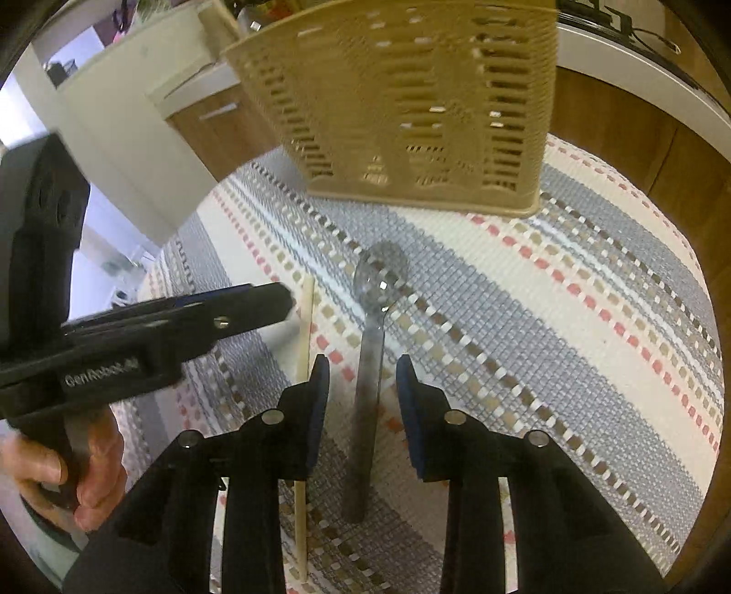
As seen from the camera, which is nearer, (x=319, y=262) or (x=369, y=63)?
(x=369, y=63)

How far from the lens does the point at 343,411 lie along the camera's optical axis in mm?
142

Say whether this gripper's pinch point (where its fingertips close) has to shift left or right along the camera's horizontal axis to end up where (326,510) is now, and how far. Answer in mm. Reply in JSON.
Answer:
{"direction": "left", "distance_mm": 21}

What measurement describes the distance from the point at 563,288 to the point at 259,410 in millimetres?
197

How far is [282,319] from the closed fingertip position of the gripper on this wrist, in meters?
0.05

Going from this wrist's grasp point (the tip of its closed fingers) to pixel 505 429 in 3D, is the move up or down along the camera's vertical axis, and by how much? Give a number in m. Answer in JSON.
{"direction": "down", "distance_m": 0.028}

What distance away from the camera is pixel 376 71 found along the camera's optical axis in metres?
0.10

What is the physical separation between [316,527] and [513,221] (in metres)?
0.22

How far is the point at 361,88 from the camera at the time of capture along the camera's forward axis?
0.12 metres

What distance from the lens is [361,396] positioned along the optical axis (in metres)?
0.14

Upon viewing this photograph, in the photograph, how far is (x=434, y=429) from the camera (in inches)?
2.89

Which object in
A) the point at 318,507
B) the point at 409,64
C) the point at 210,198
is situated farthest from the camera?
the point at 210,198

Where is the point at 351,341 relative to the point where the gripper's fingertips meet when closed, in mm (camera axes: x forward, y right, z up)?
(30, -8, 11)

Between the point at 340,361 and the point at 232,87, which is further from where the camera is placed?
the point at 232,87

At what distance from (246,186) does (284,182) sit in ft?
0.18

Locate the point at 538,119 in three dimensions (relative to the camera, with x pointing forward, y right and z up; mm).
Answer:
(98, 86, 88)

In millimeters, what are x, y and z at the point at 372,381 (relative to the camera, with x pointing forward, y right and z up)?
(144, 4, -44)

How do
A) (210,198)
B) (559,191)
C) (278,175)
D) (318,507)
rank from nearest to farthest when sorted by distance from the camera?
(318,507) < (559,191) < (278,175) < (210,198)

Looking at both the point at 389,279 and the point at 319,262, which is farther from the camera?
the point at 319,262

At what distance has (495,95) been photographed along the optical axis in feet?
0.32

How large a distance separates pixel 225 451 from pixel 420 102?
6.44 inches

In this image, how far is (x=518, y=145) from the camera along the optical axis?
0.12 m

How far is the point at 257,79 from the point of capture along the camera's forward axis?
124mm

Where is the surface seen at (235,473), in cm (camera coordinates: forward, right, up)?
(5.2, -3.1, -4.2)

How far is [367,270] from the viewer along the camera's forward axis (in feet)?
0.58

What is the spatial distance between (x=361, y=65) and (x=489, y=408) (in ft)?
0.59

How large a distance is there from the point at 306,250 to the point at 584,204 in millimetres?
211
